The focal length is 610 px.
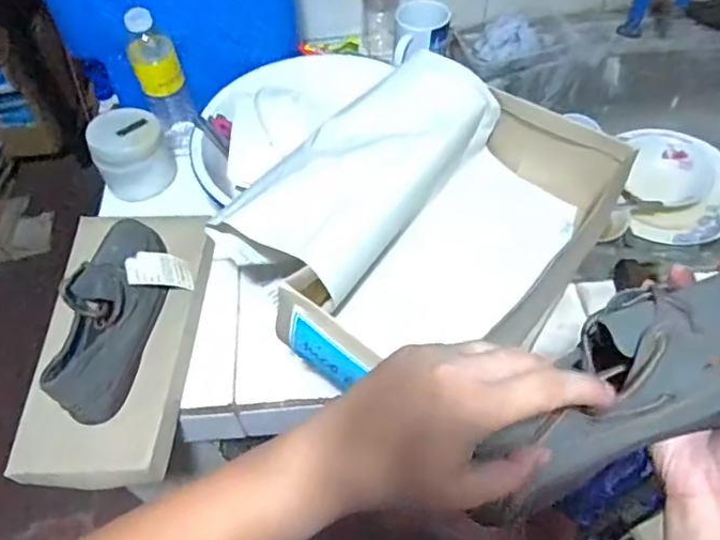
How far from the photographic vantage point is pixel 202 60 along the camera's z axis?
31.86 inches

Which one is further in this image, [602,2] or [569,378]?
[602,2]

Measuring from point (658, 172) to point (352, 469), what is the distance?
0.933 metres

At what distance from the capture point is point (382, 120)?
1.967 ft

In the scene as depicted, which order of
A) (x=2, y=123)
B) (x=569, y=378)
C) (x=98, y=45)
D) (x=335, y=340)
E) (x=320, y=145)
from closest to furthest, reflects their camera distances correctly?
(x=569, y=378)
(x=335, y=340)
(x=320, y=145)
(x=98, y=45)
(x=2, y=123)

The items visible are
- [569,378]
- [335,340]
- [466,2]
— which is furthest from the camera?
[466,2]

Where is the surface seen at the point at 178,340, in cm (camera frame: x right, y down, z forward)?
(-20.1, 7.8, 66.3)

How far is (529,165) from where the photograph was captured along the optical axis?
26.59 inches

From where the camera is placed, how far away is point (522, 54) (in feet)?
3.281

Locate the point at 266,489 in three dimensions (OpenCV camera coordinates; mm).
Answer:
(-47, 111, 305)

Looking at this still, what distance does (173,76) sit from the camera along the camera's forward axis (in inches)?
31.31

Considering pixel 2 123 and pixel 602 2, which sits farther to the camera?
pixel 2 123

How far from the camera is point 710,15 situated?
1042mm

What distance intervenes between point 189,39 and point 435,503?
0.682 meters

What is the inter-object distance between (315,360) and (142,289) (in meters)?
0.274

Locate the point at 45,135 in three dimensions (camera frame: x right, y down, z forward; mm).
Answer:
(-1089, -466, 2053)

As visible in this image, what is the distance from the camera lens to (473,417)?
286 mm

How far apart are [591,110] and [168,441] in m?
0.900

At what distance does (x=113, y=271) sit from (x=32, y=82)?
1.590m

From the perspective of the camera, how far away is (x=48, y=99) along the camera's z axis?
199.8 cm

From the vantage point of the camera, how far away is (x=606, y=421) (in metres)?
0.329

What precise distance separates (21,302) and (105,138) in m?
1.172
